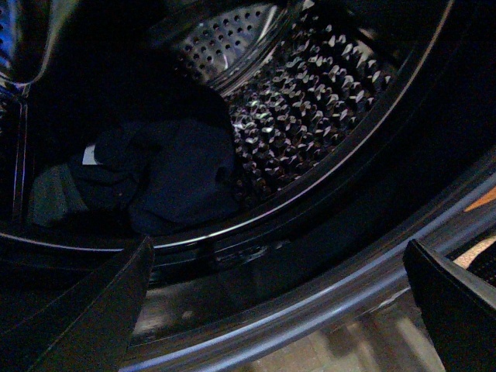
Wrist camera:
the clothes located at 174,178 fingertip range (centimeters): 21.6
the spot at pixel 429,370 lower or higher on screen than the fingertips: lower
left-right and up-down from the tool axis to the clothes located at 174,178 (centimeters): left: 8.1 / down: 7.3
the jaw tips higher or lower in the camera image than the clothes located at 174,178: lower
